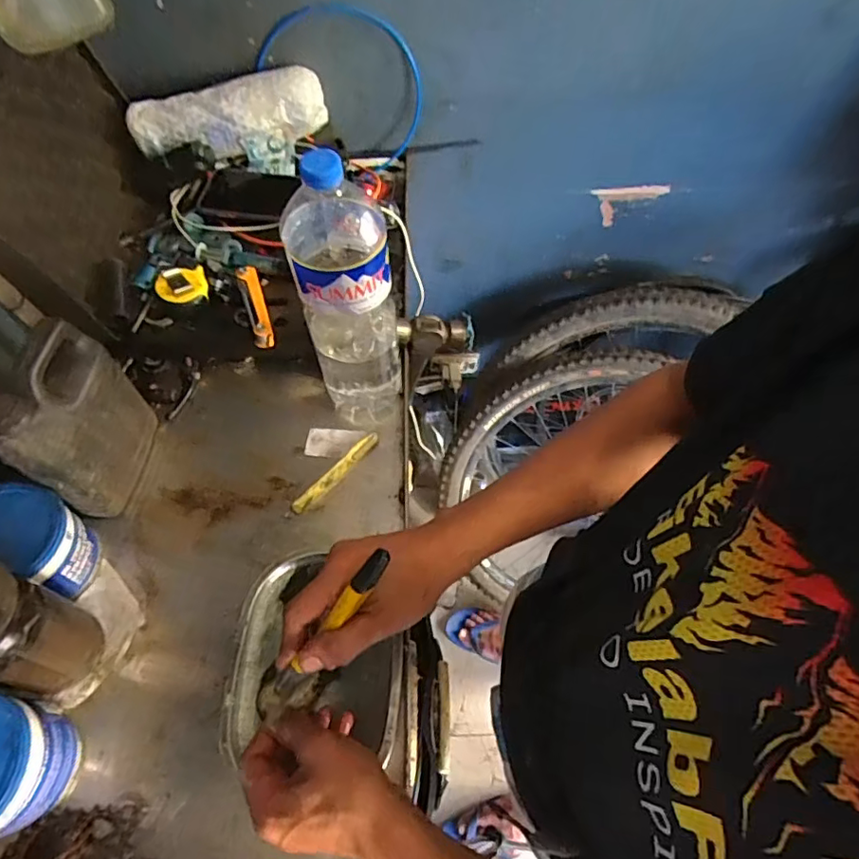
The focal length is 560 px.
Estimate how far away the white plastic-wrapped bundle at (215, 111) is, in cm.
73.6
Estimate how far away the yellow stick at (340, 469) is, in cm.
62.8
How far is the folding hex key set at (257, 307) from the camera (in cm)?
65.1
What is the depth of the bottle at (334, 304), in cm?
55.0
